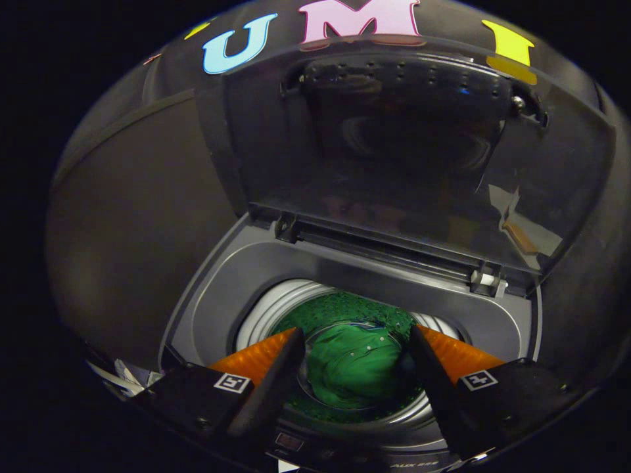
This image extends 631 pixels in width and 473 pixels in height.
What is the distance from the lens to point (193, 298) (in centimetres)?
24.8

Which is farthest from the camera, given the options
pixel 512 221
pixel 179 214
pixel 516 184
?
pixel 179 214

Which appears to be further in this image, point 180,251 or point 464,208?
point 180,251

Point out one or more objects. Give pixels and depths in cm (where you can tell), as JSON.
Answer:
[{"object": "green garment", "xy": [353, 371]}, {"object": "drum", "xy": [271, 305]}, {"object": "lid", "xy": [393, 158], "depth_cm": 16.5}, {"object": "grey surround", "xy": [222, 289], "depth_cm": 26.2}, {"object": "open washing machine", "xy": [353, 276]}]

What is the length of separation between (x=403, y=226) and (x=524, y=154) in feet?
0.510

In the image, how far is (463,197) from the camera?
0.514ft

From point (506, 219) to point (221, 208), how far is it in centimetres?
36.5

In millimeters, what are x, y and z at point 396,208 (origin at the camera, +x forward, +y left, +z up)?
(203, -82, 33)

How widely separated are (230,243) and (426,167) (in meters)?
0.274

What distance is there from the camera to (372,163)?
17.8 cm

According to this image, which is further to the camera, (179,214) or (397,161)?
(179,214)

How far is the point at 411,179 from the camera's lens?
0.171m

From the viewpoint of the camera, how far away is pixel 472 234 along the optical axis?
17.7 cm

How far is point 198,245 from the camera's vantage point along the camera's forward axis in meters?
0.272

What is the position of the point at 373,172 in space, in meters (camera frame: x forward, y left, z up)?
(0.185, -0.052, 0.070)

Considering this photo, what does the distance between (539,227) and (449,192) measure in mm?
119

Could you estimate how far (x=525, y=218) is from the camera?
130 millimetres

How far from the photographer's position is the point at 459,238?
19.0cm
